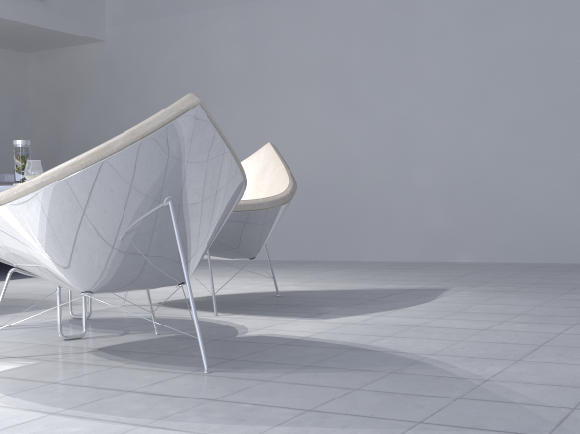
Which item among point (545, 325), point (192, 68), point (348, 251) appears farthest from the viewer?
point (192, 68)

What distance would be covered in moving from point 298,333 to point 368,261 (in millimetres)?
3756

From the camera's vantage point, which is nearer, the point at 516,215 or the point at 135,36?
the point at 516,215

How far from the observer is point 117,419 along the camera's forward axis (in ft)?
6.04

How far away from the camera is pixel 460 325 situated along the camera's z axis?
317cm

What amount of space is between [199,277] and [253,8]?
8.83ft

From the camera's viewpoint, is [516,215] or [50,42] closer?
[516,215]

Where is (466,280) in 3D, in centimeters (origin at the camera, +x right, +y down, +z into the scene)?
(99, 36, 494)

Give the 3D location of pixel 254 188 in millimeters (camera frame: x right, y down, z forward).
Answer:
(-171, -134, 4182)

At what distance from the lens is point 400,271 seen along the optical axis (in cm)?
570

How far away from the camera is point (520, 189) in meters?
6.22

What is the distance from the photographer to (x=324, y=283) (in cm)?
497

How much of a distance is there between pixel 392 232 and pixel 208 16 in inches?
97.1

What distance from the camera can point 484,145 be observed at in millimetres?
6336

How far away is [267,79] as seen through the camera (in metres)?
7.19

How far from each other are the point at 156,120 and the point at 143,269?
47cm

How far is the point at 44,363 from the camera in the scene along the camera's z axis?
8.36 feet

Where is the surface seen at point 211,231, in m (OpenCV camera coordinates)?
(-0.24, 0.04, 2.69)

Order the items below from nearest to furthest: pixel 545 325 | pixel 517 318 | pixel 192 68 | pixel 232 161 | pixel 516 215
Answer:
pixel 232 161 → pixel 545 325 → pixel 517 318 → pixel 516 215 → pixel 192 68

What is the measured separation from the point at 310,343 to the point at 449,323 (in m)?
0.66

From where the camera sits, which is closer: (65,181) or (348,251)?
(65,181)

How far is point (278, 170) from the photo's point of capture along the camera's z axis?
162 inches

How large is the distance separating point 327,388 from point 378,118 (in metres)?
4.79
